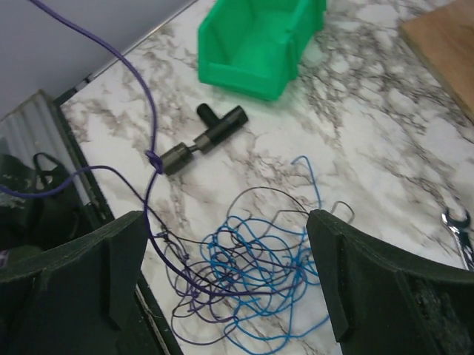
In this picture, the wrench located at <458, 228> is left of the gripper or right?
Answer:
right
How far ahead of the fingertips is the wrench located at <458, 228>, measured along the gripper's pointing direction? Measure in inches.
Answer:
roughly 2.3 inches
